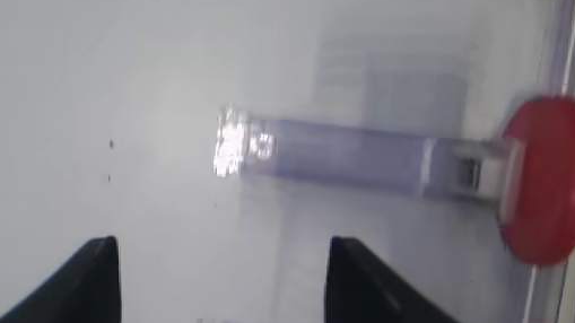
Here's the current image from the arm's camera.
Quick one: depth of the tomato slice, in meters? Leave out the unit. 0.246
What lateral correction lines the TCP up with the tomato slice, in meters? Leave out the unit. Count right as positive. +0.141
